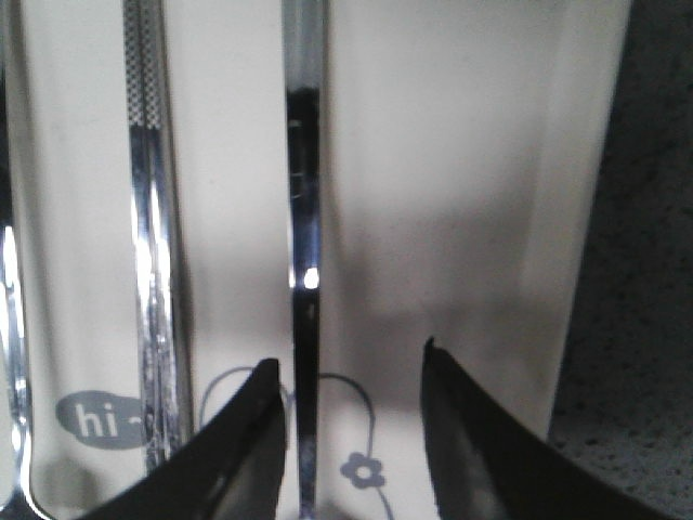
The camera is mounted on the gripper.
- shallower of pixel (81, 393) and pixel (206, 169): pixel (206, 169)
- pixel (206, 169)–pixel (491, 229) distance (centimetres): 7.0
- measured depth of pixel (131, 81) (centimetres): 12.5
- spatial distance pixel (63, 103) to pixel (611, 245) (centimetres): 13.3
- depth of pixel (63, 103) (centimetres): 13.0
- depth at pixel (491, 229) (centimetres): 12.5
